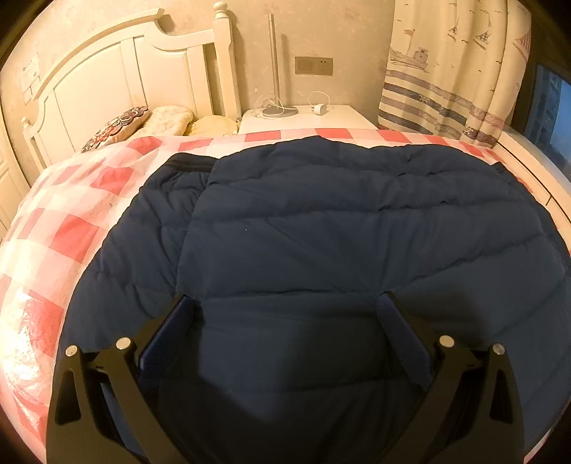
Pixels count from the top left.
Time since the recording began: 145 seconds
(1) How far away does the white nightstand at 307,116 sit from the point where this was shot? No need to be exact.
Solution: 788 mm
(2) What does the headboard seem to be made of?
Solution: White-painted wood.
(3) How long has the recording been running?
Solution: It has been running for 145 seconds.
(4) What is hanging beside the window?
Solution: A patterned curtain.
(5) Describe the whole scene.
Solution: A dark navy padded item lies on a bed with a red-and-white checked cover, with black gripper fingers at the bottom edge. Behind it are a white headboard, some small cushions or folded fabrics, and a white surface with cables. A patterned curtain hangs by a window on the right.
